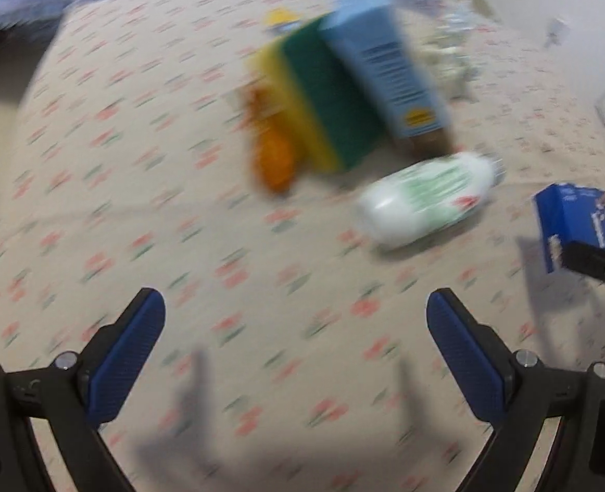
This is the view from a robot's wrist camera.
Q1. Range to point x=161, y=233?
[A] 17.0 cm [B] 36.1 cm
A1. A

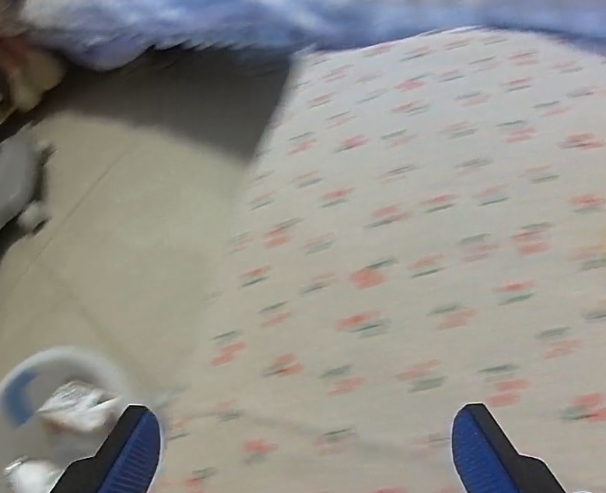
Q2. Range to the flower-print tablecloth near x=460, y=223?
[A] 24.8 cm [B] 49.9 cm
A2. A

